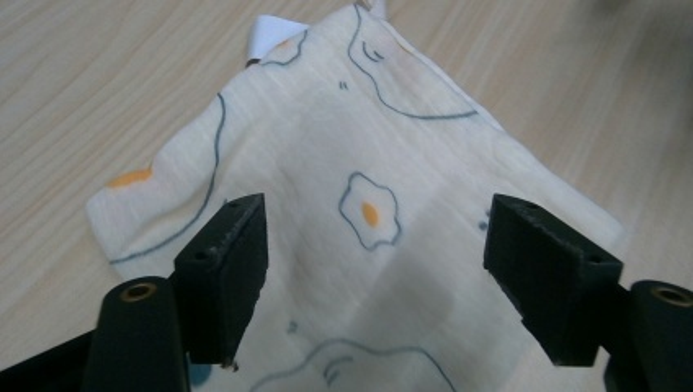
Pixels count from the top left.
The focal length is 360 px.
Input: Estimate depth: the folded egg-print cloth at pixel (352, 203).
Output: 13.7cm
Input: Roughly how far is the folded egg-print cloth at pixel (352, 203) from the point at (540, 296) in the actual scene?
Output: 7.4cm
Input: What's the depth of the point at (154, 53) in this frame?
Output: 17.6cm
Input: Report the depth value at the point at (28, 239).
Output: 13.8cm
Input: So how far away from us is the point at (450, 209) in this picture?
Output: 13.5cm
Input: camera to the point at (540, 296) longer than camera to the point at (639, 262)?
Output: No
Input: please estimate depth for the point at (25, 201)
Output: 14.4cm
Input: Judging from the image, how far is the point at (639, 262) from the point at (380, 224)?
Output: 10.5cm
